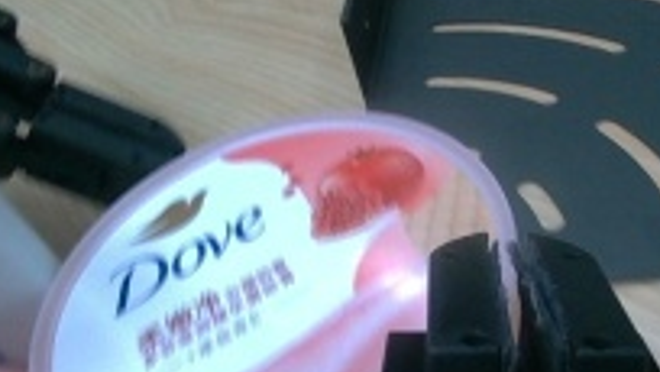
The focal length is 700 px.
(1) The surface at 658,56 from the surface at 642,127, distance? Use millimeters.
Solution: approx. 43 mm
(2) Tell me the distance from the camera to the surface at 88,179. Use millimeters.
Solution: approx. 233 mm
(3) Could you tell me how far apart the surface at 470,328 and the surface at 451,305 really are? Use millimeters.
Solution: approx. 6 mm
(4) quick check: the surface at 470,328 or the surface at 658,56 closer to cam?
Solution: the surface at 470,328
